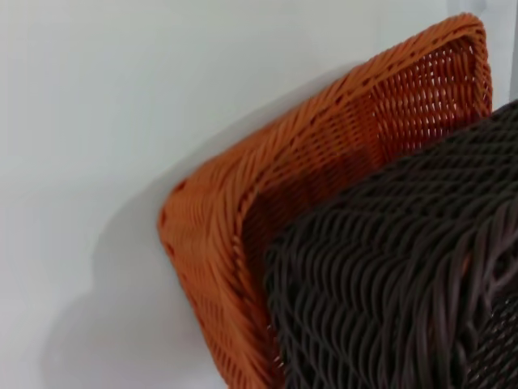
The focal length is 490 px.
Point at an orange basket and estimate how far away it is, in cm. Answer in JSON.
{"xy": [323, 154], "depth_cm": 38.1}
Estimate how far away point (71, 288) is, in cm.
25.8
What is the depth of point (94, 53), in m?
0.248
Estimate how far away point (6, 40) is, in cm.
21.9
